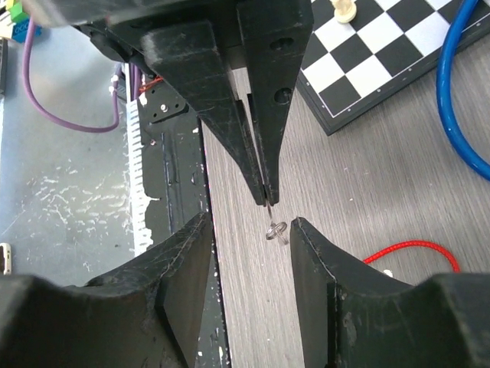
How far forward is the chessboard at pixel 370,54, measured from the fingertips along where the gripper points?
25.4 centimeters
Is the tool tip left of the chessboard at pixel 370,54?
Yes
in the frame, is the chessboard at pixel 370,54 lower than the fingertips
No
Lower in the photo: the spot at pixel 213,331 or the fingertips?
The spot at pixel 213,331
